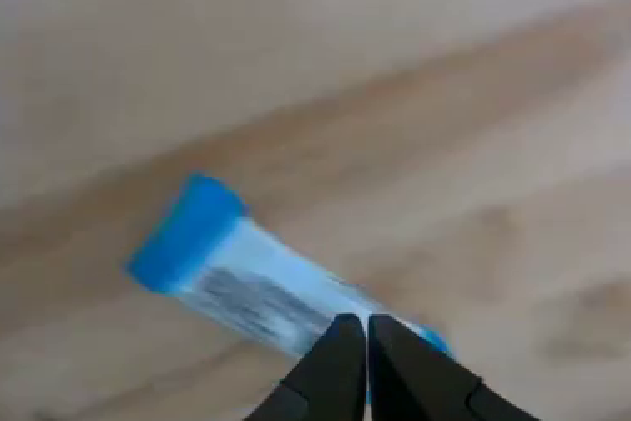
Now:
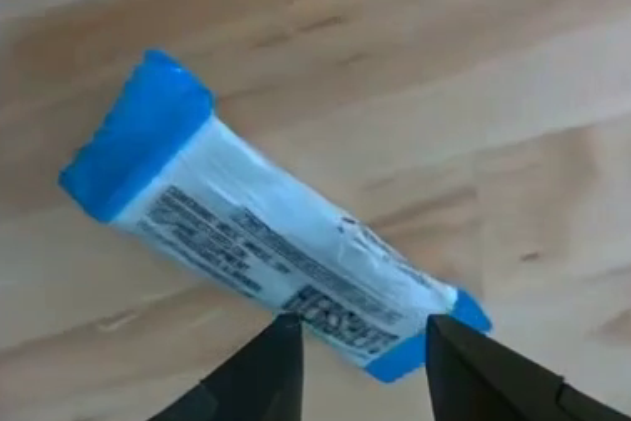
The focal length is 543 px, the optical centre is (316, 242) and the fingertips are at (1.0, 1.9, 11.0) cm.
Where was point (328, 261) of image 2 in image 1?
[323, 309]
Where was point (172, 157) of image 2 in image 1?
[215, 246]
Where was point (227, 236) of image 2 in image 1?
[254, 299]
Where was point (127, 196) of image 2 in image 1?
[181, 273]
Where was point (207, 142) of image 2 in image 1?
[238, 233]
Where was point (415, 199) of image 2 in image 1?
[390, 262]
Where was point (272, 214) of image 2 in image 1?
[285, 279]
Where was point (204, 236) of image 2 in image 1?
[238, 300]
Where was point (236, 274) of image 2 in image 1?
[262, 328]
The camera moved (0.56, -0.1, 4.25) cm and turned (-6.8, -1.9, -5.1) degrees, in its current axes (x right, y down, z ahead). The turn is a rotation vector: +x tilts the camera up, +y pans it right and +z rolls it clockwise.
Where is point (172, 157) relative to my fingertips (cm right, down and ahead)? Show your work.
Same point in image 1: (215, 246)
Lens distortion: small
With the camera's turn undone = (215, 246) rotated by (6.8, 1.9, 5.1) degrees = (236, 173)
Shift in x = 236 - 172 = 64 px
Pixels from centre = 236 - 316 = -80 px
Depth = (focal length * move right - pixels from centre * move ahead) / shift = (543 * 0.56 - (-80) * 4.25) / 64 = (304.08 - (-340)) / 64 = 644.08 / 64 = 10.1 cm
Right of the camera = (x - centre x) * depth / focal length = (172 - 316) * 10.1 / 543 = -2.7 cm
Down from the camera = (y - centre y) * depth / focal length = (157 - 242) * 10.1 / 543 = -1.6 cm
From the fingertips = (right, down, depth) - fingertips = (-2.7, -1.6, 10.1) - (1.0, 1.9, 11.0) = (-3.7, -3.5, -0.9) cm
Is that point where the fingertips would close? no
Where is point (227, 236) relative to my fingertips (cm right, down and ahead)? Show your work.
Same point in image 1: (254, 299)
Lens distortion: small
With the camera's turn undone = (254, 299) rotated by (6.8, 1.9, 5.1) degrees = (271, 229)
Shift in x = 271 - 227 = 44 px
Pixels from centre = 271 - 316 = -45 px
Depth = (focal length * move right - pixels from centre * move ahead) / shift = (543 * 0.56 - (-45) * 4.25) / 44 = (304.08 - (-191.25)) / 44 = 495.33 / 44 = 11.3 cm
Right of the camera = (x - centre x) * depth / focal length = (227 - 316) * 11.3 / 543 = -1.9 cm
Down from the camera = (y - centre y) * depth / focal length = (236 - 242) * 11.3 / 543 = -0.1 cm
From the fingertips = (right, down, depth) - fingertips = (-1.9, -0.1, 11.3) - (1.0, 1.9, 11.0) = (-2.9, -2.0, 0.3) cm
Is that point where the fingertips would close? no
